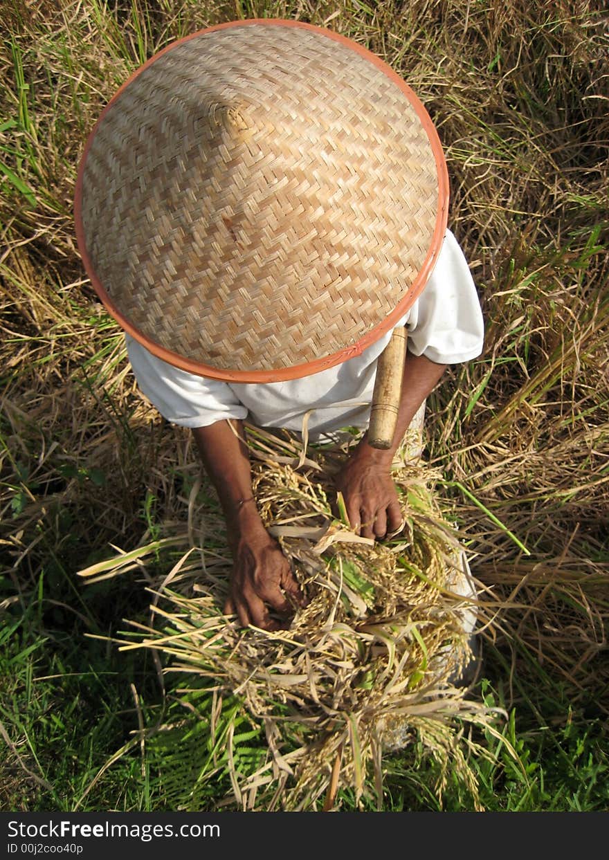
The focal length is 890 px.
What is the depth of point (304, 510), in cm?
137.6
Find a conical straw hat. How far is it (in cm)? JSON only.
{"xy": [261, 200], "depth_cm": 96.4}
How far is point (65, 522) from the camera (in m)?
1.82
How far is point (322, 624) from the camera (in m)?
1.33
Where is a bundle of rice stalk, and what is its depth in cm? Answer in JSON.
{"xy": [329, 645], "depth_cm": 131.2}
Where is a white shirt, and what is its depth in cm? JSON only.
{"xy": [335, 385], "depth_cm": 137.1}
